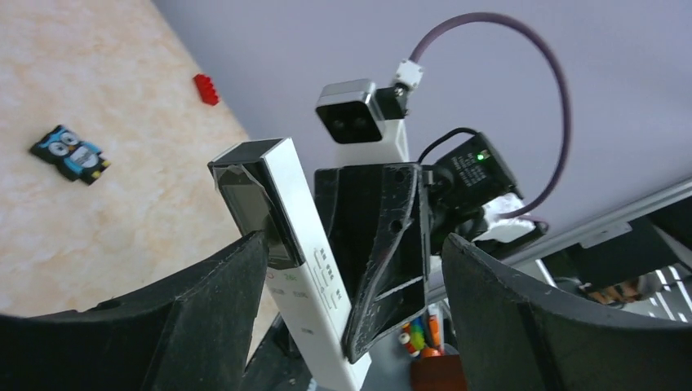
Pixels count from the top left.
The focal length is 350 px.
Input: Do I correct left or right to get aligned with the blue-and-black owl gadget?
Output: Looks like left.
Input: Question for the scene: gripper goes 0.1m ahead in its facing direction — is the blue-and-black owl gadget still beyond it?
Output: yes
